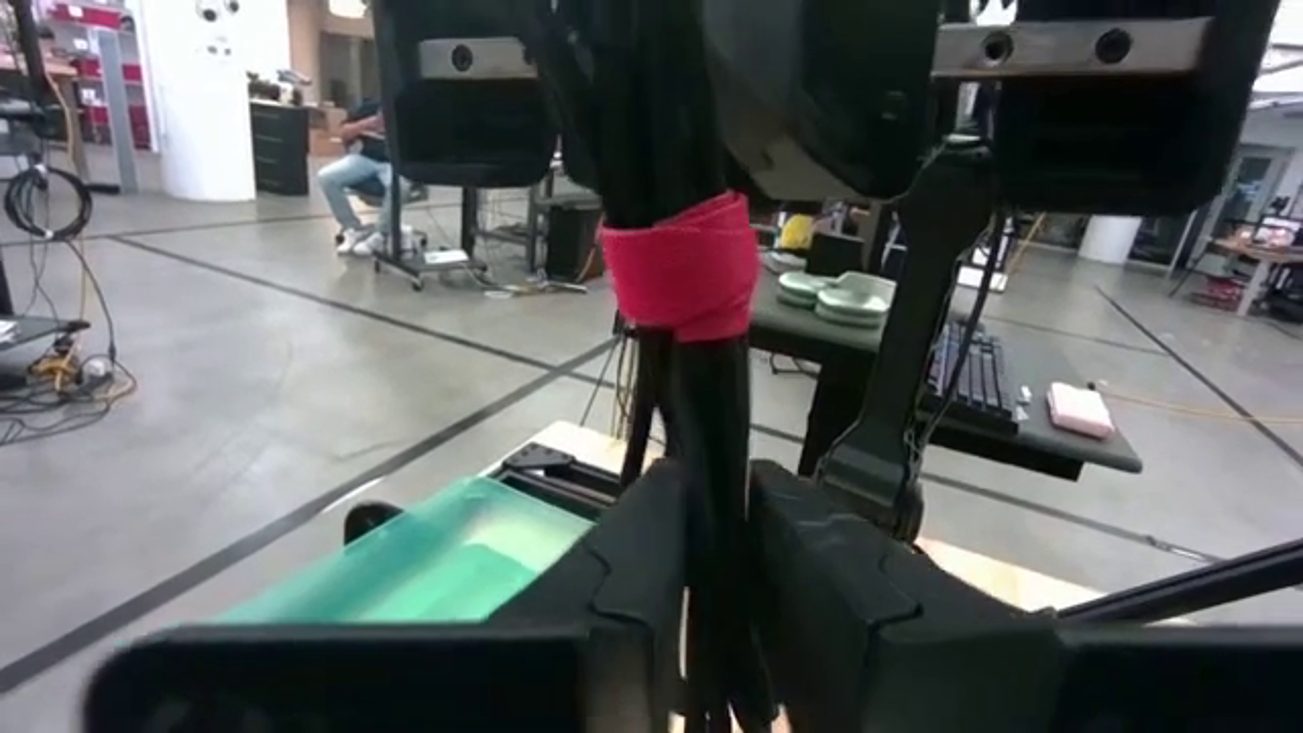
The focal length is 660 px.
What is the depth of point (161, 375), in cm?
263.7
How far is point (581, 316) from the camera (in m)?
3.941
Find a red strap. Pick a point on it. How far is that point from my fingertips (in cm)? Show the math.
Where the fingertips would meet: pixel (718, 487), depth ~ 11.0 cm
Red strap: pixel (681, 263), depth ~ 8.5 cm
Ahead = object depth - fingertip depth = 8.5 - 11.0 = -2.5 cm
Right of the fingertips ~ -0.7 cm
Down from the fingertips ~ -3.3 cm
Total distance = sqrt(ahead**2 + right**2 + down**2) = sqrt((-2.5)**2 + (-0.7)**2 + (-3.3)**2) = 4.2 cm
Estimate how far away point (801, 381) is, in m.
3.464
